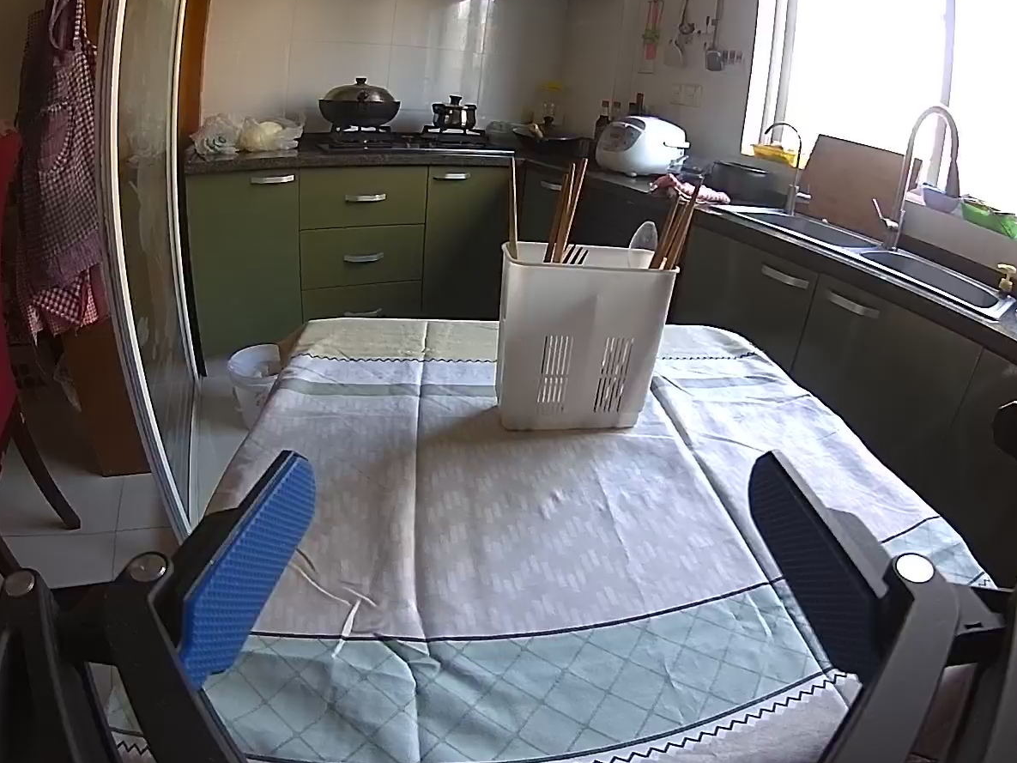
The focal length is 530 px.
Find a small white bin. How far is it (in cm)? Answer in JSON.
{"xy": [579, 327], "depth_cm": 43.1}
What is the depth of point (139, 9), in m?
0.71
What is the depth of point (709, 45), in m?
1.79
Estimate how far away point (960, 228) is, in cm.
110.5
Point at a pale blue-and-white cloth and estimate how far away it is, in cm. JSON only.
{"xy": [513, 644], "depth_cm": 25.8}
